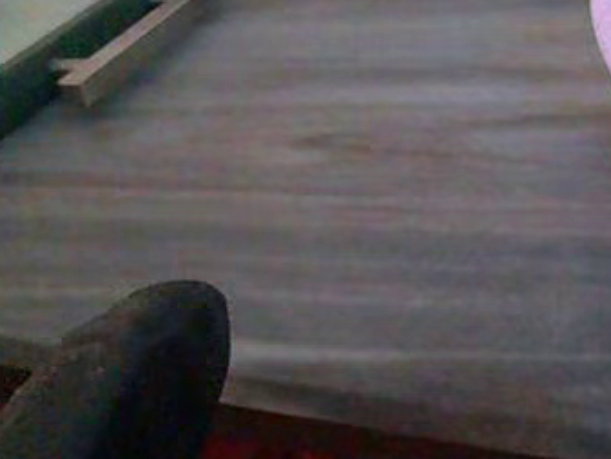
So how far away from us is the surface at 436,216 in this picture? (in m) About 0.23 m.
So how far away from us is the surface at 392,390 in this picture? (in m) About 0.18 m.
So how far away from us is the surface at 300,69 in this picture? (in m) About 0.33 m.
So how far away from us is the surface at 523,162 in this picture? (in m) About 0.25 m.
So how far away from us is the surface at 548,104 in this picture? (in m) About 0.28 m.
